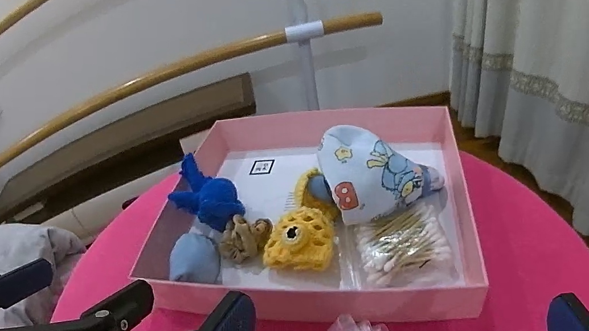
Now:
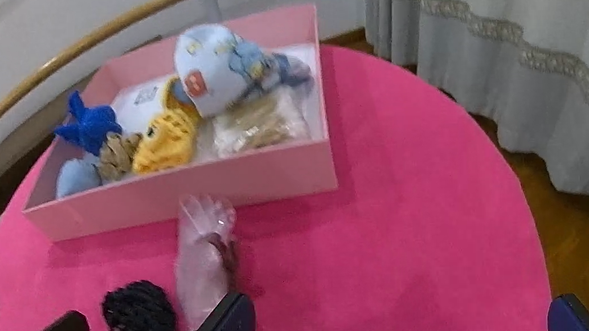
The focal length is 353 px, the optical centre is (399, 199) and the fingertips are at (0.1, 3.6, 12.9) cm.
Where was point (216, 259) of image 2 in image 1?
out of view
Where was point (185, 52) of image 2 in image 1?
[334, 157]
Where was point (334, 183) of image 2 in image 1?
[477, 313]
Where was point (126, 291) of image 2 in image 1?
out of view
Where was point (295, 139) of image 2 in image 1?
[443, 267]
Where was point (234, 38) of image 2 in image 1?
[385, 150]
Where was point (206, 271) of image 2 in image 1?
out of view
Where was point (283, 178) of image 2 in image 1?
[433, 308]
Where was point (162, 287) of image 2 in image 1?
out of view
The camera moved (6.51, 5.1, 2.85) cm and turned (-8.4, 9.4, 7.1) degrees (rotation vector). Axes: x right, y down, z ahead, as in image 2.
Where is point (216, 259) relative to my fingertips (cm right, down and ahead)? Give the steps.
Same point in image 1: out of view, so can't triangulate
Estimated depth: about 16.9 cm
Right of the camera: about -9.8 cm
Down from the camera: about 3.3 cm
Offset = (right, down, depth) - fingertips = (-9.8, 3.3, 16.9) - (0.1, 3.6, 12.9) = (-9.9, -0.3, 4.0) cm
Would the fingertips close on that exact spot? no
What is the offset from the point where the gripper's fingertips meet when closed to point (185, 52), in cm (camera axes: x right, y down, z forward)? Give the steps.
Same point in image 1: (334, 157)
Lens distortion: too large to triangulate
Estimated depth: about 21.4 cm
Right of the camera: about -16.1 cm
Down from the camera: about -11.1 cm
Offset = (right, down, depth) - fingertips = (-16.1, -11.1, 21.4) - (0.1, 3.6, 12.9) = (-16.2, -14.7, 8.5) cm
Would the fingertips close on that exact spot? no
